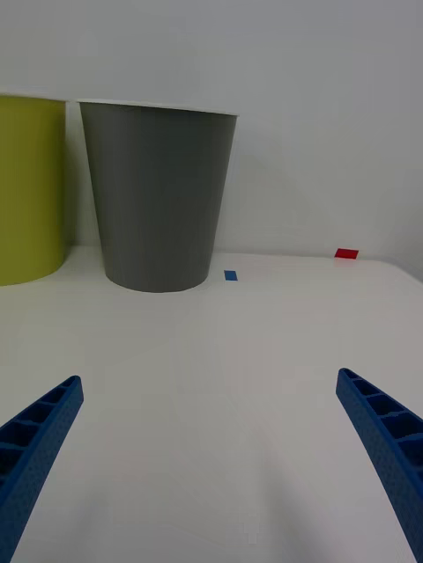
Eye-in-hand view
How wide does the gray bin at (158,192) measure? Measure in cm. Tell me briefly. 16.1 centimeters wide.
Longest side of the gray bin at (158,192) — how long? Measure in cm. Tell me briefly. Looks like 22.6 centimeters.
